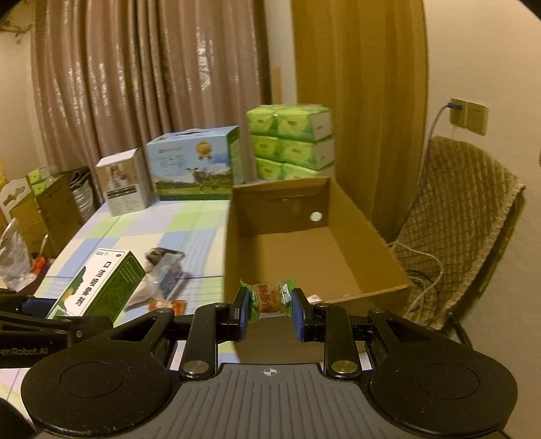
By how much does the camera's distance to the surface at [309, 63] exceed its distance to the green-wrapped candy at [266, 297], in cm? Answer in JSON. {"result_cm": 50.5}
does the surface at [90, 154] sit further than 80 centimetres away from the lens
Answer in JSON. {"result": true}
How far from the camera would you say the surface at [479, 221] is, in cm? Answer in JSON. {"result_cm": 51.0}
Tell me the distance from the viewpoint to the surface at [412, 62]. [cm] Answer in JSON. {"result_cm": 63.2}
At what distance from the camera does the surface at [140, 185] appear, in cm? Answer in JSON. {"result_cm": 71.4}
